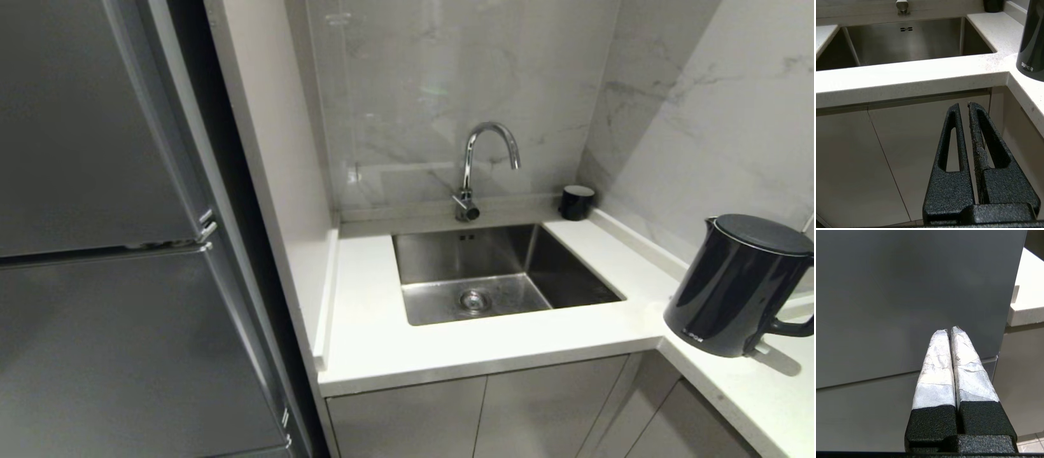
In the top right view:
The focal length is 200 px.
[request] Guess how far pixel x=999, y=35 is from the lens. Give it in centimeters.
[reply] 63.4 cm
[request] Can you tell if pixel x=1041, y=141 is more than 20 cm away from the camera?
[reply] yes
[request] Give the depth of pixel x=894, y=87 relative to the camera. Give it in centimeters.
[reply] 46.5 cm
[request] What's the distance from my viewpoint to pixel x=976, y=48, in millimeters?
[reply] 725 mm
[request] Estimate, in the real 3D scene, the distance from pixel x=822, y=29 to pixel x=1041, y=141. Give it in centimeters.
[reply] 82.3 cm
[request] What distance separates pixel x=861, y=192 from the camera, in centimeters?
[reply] 74.3 cm
